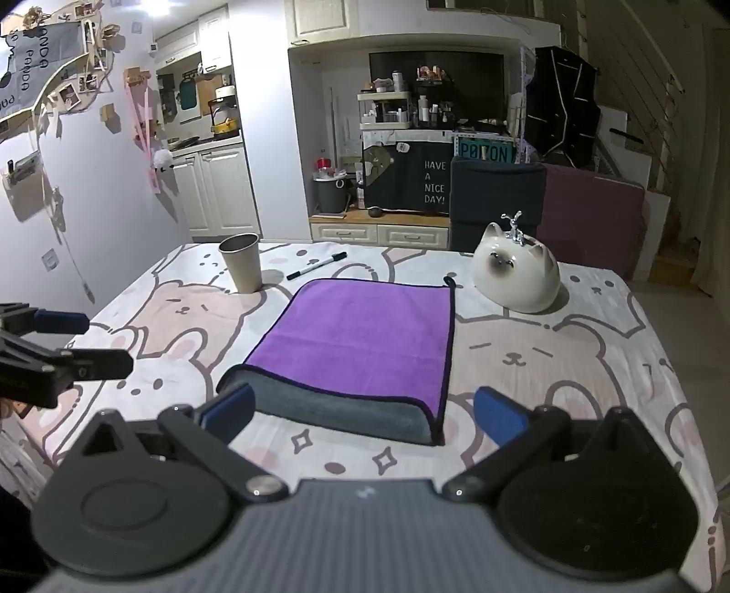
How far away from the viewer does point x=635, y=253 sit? 1813 millimetres
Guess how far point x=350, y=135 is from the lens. 2386 millimetres
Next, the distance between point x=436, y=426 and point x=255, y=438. 218 millimetres
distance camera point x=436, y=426 361 millimetres
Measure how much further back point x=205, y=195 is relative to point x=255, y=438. 2092 millimetres
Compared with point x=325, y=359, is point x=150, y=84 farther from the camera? Yes
